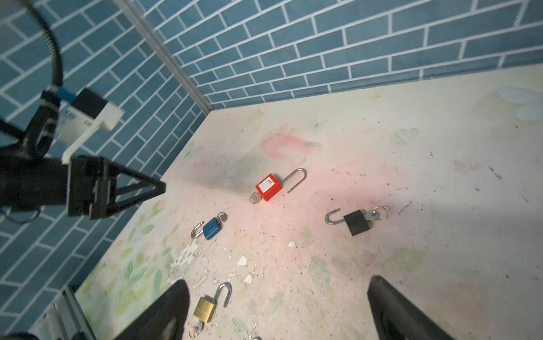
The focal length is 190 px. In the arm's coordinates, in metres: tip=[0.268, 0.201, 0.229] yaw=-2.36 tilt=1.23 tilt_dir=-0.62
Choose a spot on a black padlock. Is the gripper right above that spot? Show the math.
Black padlock: at (357, 223)
Spot straight below the gripper: (347, 330)
Error right in the image ≈ 0.048 m
Error up in the image ≈ 0.123 m
Image right, in the arm's axes = (cos(yaw), sin(yaw)) = (cos(-2.36), sin(-2.36)) = (-0.710, -0.704)
Image up, in the arm's axes = (-sin(yaw), cos(yaw)) = (0.704, -0.710)
Move = error right × image right + error up × image up = 0.048 × (-0.710, -0.704) + 0.123 × (0.704, -0.710) = (0.053, -0.121) m
Goal = tip + move = (0.268, 0.201) + (0.053, -0.121) = (0.321, 0.080) m
Length of the move = √(0.053² + (-0.121)²) = 0.132 m
Lined up (within 0.02 m)? 0.132 ≥ 0.02, so no
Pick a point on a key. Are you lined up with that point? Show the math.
Key: at (255, 199)
Spot straight below the gripper: (347, 330)
Error right in the image ≈ -0.139 m
Error up in the image ≈ 0.222 m
Image right, in the arm's axes = (cos(yaw), sin(yaw)) = (cos(-2.36), sin(-2.36)) = (-0.710, -0.704)
Image up, in the arm's axes = (-sin(yaw), cos(yaw)) = (0.704, -0.710)
Move = error right × image right + error up × image up = -0.139 × (-0.710, -0.704) + 0.222 × (0.704, -0.710) = (0.255, -0.060) m
Goal = tip + move = (0.268, 0.201) + (0.255, -0.060) = (0.523, 0.141) m
Length of the move = √(0.255² + (-0.060)²) = 0.262 m
Lined up (within 0.02 m)? 0.262 ≥ 0.02, so no
